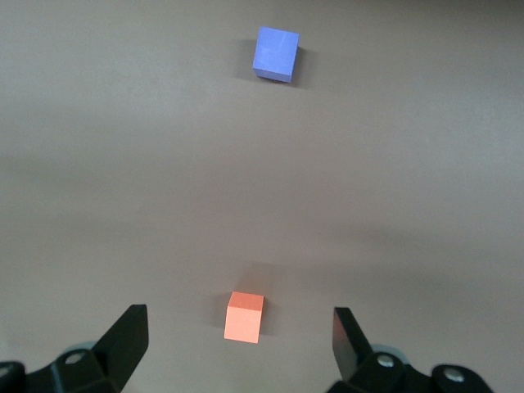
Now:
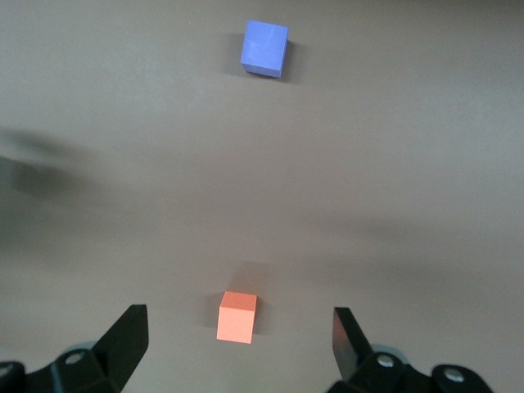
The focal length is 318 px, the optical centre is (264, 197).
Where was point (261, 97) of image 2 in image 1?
[271, 101]
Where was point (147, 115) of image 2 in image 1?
[160, 118]
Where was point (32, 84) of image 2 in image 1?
[49, 86]
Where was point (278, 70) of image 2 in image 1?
[289, 75]
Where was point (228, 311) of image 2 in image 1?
[236, 311]
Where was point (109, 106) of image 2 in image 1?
[123, 108]
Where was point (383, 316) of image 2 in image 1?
[389, 318]
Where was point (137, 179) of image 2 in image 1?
[149, 180]
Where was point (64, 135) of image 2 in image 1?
[78, 136]
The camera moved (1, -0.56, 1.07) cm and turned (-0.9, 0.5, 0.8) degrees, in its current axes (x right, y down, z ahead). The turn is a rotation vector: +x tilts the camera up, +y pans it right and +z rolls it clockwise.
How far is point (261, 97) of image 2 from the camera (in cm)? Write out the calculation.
Same point in image 1: (271, 101)
Lens distortion: small
Without the rotation = (271, 101) rotated by (0.9, -0.5, -0.8) degrees = (267, 95)
Disparity in x = 267 − 261 = 6 px, too small to triangulate
Estimated depth ≈ 52.4 cm
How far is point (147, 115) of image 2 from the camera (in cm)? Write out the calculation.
Same point in image 1: (160, 118)
Lens distortion: small
Without the rotation = (160, 118) rotated by (0.9, -0.5, -0.8) degrees = (155, 114)
Disparity in x = 155 − 147 = 8 px, too small to triangulate
Estimated depth ≈ 53.9 cm
